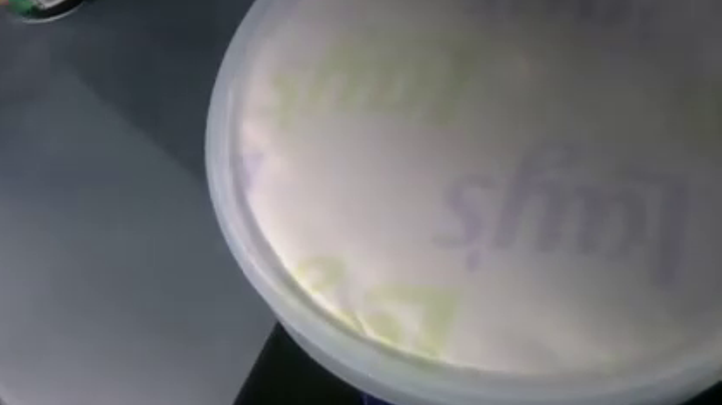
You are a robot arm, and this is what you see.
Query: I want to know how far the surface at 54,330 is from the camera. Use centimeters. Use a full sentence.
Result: The distance from the camera to the surface at 54,330 is 29.6 centimeters.
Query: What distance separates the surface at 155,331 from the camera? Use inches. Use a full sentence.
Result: The surface at 155,331 sits 11.3 inches from the camera.
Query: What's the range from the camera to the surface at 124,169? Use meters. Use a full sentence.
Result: The range from the camera to the surface at 124,169 is 0.333 meters.
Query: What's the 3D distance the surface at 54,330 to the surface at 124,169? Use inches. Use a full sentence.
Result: The direct distance between the surface at 54,330 and the surface at 124,169 works out to 3.5 inches.
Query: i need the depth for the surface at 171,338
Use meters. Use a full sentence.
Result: In this image, the depth of the surface at 171,338 is roughly 0.283 meters.
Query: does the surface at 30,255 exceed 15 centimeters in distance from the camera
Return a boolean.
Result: True
